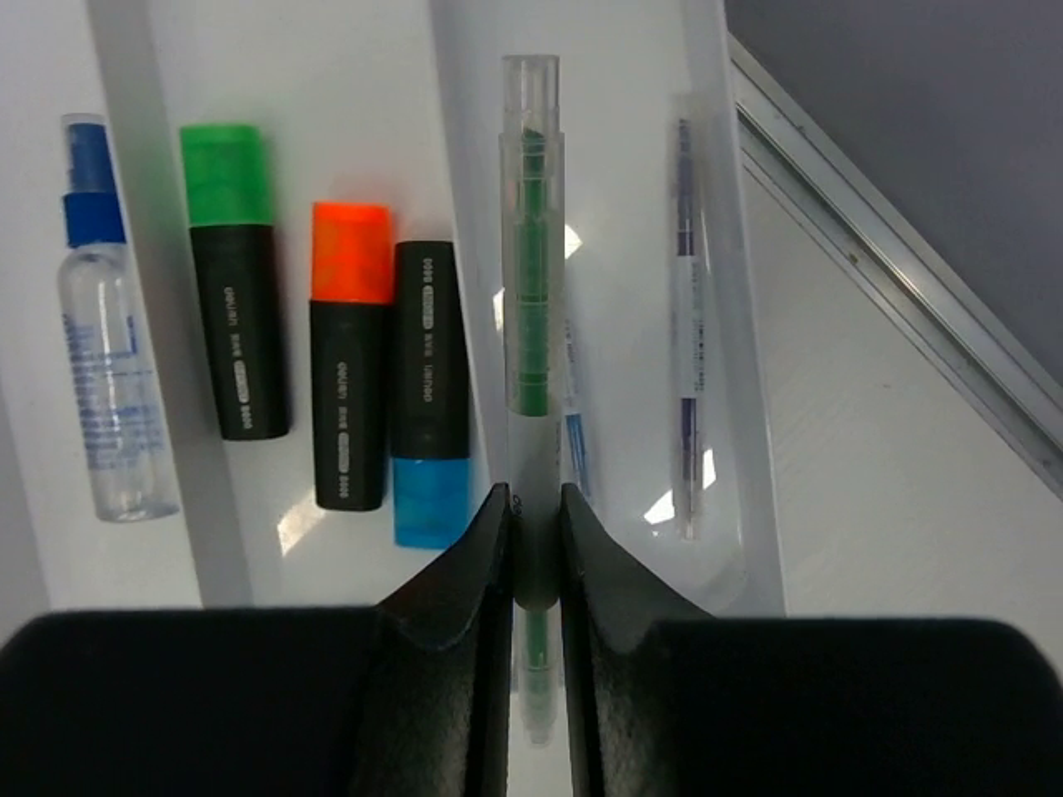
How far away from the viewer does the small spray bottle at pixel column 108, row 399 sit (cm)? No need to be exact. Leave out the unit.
21
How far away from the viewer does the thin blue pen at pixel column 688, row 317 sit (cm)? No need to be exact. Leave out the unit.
23
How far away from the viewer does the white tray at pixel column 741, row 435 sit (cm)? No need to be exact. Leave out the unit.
22
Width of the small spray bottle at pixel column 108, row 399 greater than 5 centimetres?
Nope
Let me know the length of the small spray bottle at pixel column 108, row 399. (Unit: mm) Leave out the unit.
131
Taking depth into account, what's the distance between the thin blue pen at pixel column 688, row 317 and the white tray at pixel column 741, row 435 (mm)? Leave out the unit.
44
